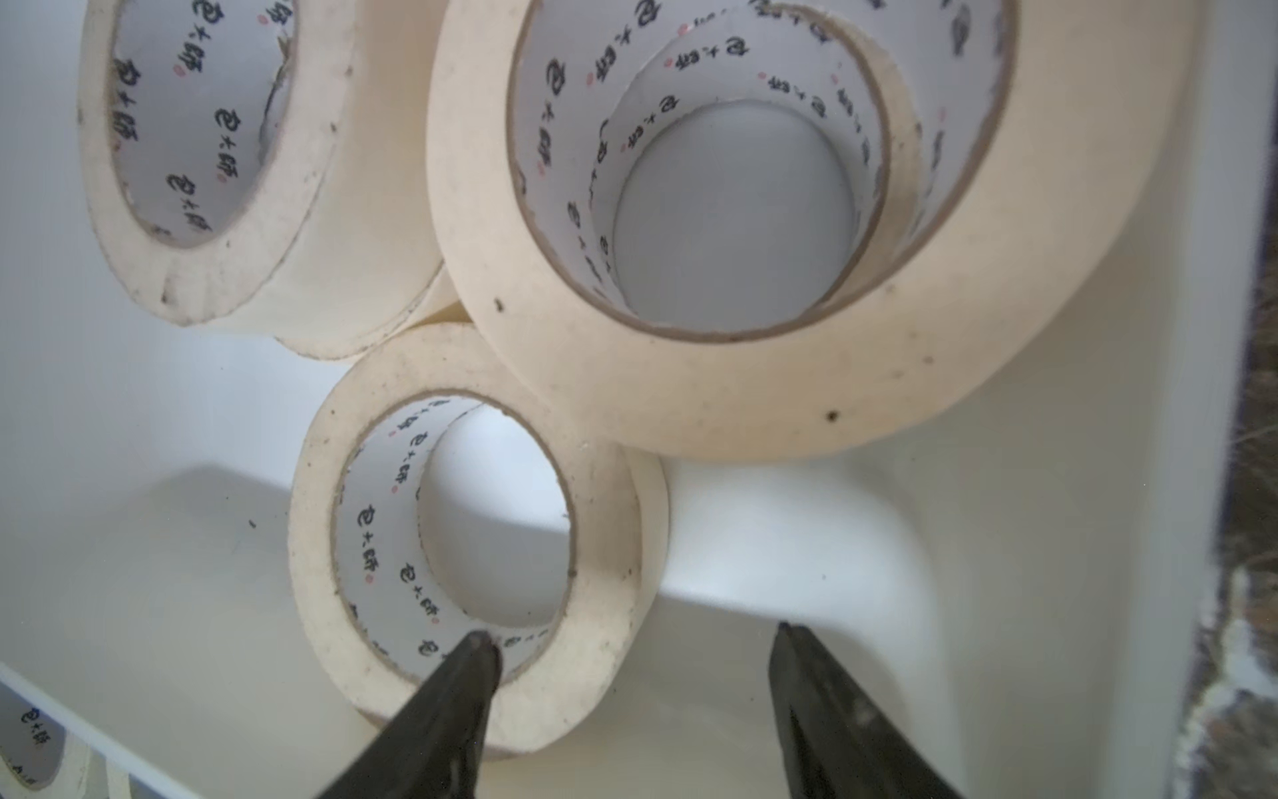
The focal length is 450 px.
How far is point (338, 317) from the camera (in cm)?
11.9
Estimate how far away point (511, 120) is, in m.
0.083
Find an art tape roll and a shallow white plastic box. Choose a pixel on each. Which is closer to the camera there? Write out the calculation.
Art tape roll: pixel (1032, 92), depth ≈ 5.9 cm
Shallow white plastic box: pixel (130, 625), depth ≈ 17.0 cm
Comparison: 5.9 < 17.0
Closer to the camera: art tape roll
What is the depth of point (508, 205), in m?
0.083
